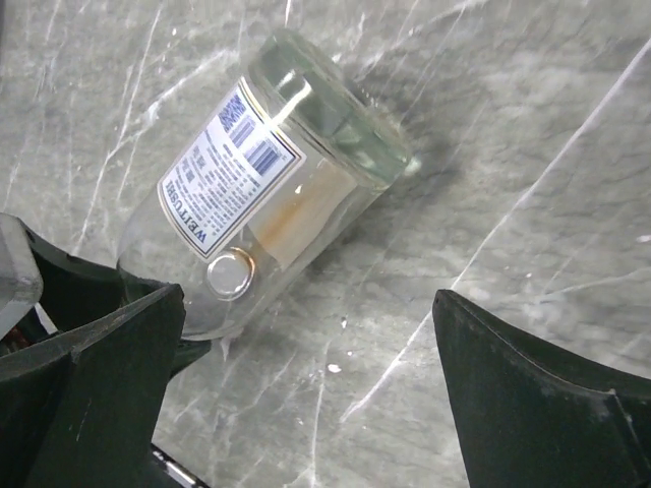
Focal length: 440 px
### Along the approach direction, how far is the bottle at pixel (295, 155) past the fingertips?
2 in.

